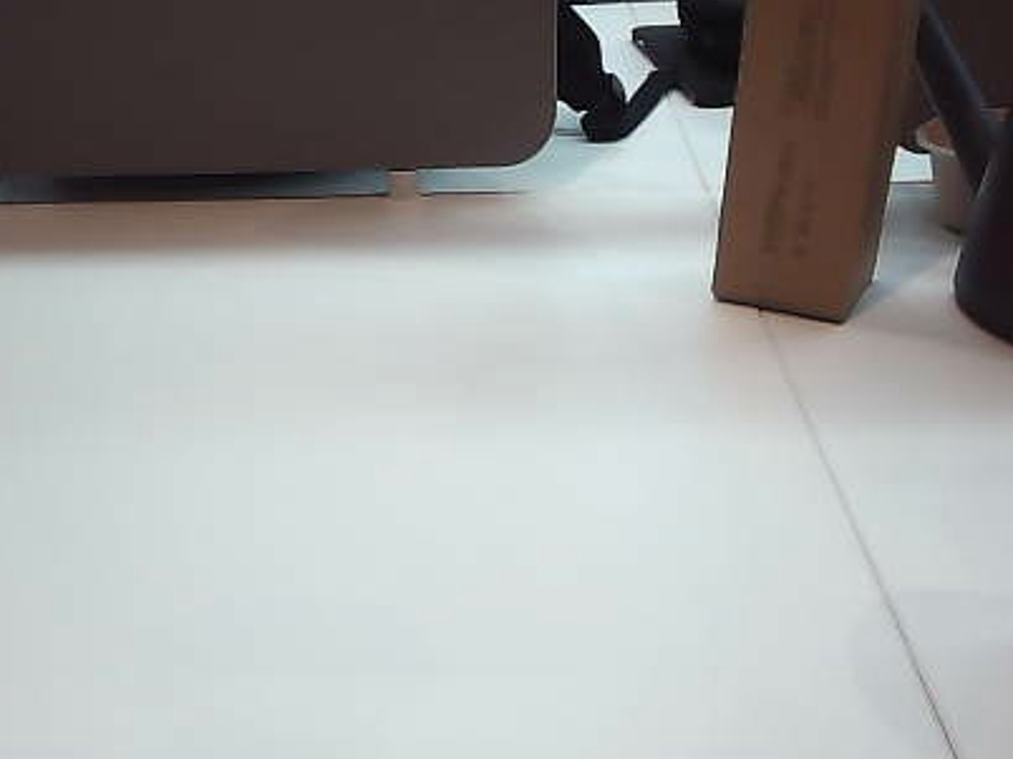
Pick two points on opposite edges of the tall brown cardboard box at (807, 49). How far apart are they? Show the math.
True span ≈ 7.8 cm
Edge pixels: (742, 42), (915, 63)
Apparent span = √((915 − 742)² + (63 − 42)²) = 174 px
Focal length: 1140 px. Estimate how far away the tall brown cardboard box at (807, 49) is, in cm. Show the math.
Depth = focal length × true span / apparent span = 1140 × 7.8 / 174 = 51.1 cm
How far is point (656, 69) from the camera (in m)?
0.982
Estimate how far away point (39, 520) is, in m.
0.439
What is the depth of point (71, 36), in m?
0.720
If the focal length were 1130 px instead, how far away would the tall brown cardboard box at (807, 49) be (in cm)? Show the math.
Depth = focal length × true span / apparent span = 1130 × 7.8 / 174 = 50.7 cm
